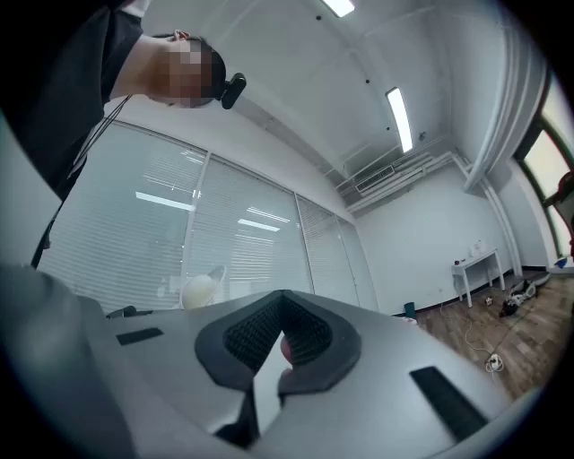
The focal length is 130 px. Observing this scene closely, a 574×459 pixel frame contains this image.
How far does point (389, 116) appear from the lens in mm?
1687

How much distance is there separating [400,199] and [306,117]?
9.337 feet

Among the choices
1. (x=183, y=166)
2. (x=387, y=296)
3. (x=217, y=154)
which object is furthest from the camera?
(x=387, y=296)

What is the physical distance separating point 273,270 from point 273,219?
501 mm

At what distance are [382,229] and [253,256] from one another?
3242mm

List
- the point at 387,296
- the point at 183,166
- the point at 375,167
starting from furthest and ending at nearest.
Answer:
1. the point at 375,167
2. the point at 387,296
3. the point at 183,166

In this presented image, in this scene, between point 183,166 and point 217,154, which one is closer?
point 183,166

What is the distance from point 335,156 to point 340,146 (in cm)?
24.3

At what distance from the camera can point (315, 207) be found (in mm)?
2085

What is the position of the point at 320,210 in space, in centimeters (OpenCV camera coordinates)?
(57.8, -25.6, 218.4)

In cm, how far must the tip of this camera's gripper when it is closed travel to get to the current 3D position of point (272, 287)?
98.6

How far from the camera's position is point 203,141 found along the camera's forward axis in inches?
41.23

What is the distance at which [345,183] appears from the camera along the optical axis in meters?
3.32

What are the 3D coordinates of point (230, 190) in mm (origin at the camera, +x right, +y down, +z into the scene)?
(-480, -305, 1103)

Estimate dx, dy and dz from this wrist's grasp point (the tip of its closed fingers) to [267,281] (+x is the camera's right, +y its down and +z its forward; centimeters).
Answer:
(-13.1, 37.3, 88.5)

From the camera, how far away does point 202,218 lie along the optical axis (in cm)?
84.0

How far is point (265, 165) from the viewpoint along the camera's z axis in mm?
1552

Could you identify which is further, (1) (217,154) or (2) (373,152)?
(2) (373,152)

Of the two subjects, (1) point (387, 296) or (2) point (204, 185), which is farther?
(1) point (387, 296)

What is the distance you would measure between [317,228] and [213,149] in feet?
5.14

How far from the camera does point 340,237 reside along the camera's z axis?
229.5cm

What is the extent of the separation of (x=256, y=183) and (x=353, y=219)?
9.859 ft

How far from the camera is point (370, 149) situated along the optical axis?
2.40 meters

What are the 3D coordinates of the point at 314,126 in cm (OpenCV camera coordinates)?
(48.7, -167.8, 197.2)

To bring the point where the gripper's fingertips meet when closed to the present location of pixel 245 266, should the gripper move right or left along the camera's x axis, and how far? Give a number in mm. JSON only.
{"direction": "left", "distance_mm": 280}

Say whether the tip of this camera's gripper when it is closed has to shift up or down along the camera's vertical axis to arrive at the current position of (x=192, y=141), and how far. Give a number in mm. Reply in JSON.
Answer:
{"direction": "up", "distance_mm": 819}

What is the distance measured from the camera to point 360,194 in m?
3.23
